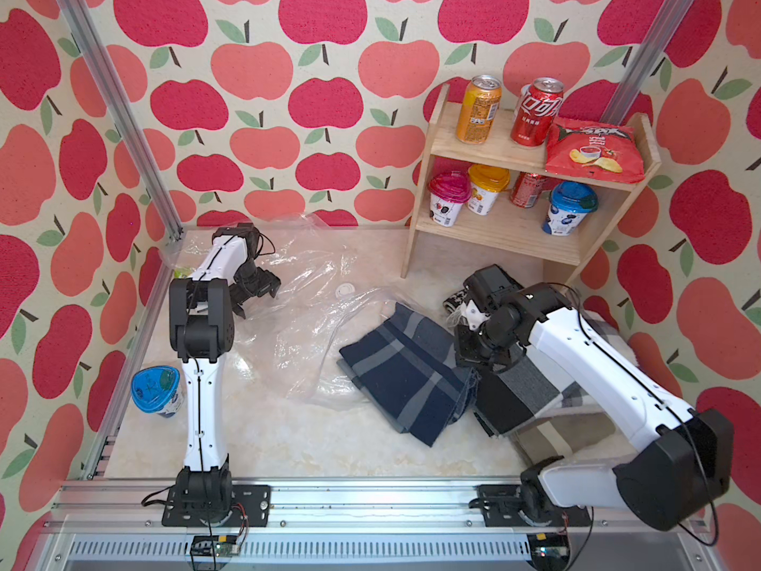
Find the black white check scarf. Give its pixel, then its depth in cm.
(509, 399), 81.0 cm
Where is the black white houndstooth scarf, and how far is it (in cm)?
(513, 283), 105.0 cm
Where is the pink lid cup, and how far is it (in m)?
(448, 190), 0.871 m
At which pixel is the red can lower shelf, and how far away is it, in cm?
(525, 192), 94.0 cm
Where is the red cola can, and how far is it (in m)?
(538, 105), 0.709 m
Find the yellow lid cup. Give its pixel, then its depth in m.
(486, 182), 0.891 m
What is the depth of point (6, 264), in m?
0.638
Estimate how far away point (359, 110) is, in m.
0.987
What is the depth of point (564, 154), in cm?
71.6
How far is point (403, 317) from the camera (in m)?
0.959
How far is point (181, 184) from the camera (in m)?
1.150
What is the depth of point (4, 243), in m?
0.632
